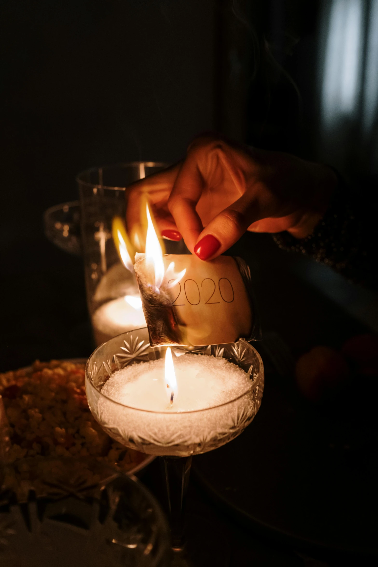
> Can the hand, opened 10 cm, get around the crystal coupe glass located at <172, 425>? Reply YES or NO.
YES
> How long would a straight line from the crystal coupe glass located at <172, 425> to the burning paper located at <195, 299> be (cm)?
7.1 cm
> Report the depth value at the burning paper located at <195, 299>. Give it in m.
0.324 m
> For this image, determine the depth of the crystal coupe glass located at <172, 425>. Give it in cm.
28.3 cm
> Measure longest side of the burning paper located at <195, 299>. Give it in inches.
2.6 in
